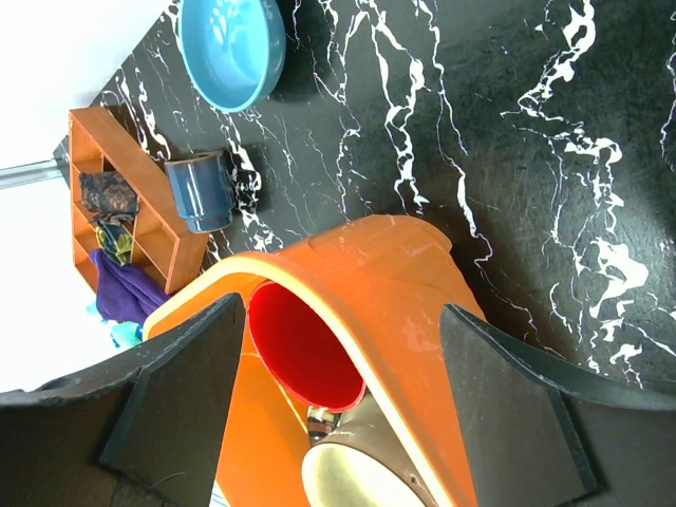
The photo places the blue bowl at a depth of 388 millimetres.
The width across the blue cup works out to 63 millimetres.
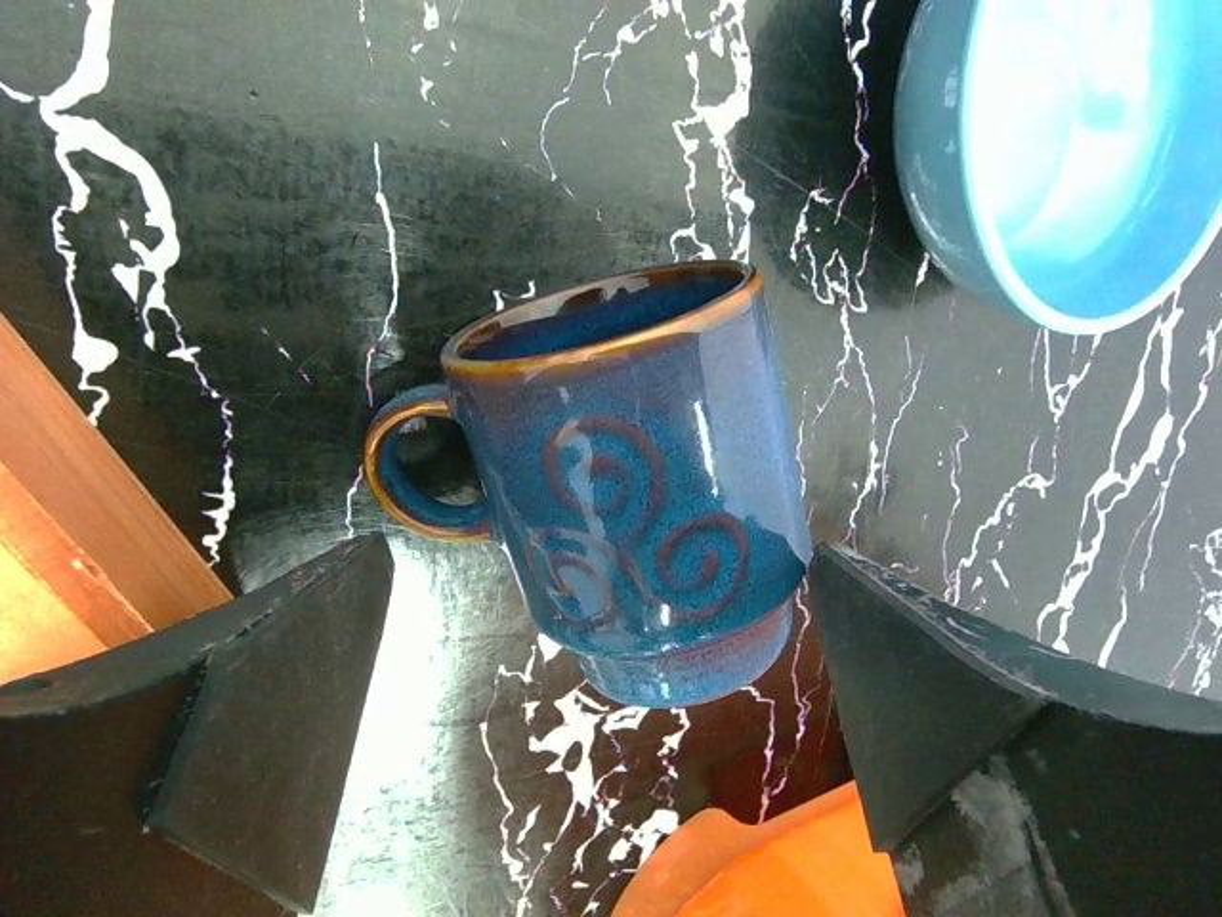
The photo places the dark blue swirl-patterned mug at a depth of 125 millimetres.
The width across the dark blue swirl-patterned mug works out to 77 millimetres.
